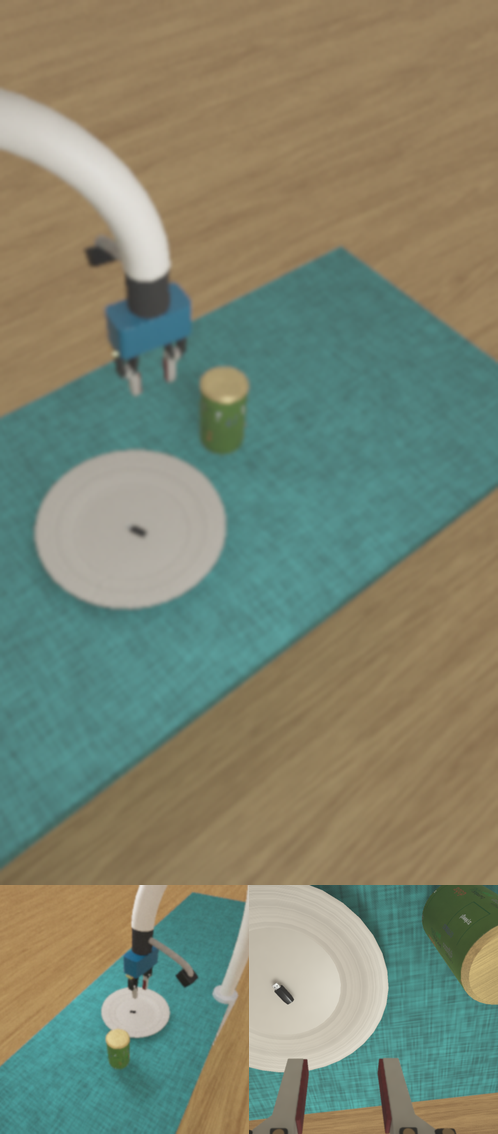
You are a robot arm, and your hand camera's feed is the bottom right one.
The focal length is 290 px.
- the can at (490, 942) left/right of gripper: right
- end effector to the can at (490, 942) axial: 7 centimeters
